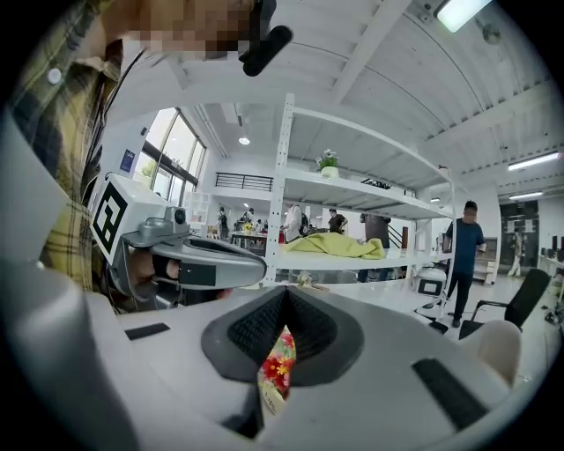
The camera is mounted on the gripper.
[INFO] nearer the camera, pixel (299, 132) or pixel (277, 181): Pixel (277, 181)
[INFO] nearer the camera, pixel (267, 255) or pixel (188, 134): Pixel (267, 255)
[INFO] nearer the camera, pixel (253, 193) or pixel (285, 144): Pixel (285, 144)
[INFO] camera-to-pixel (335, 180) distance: 64.8 cm
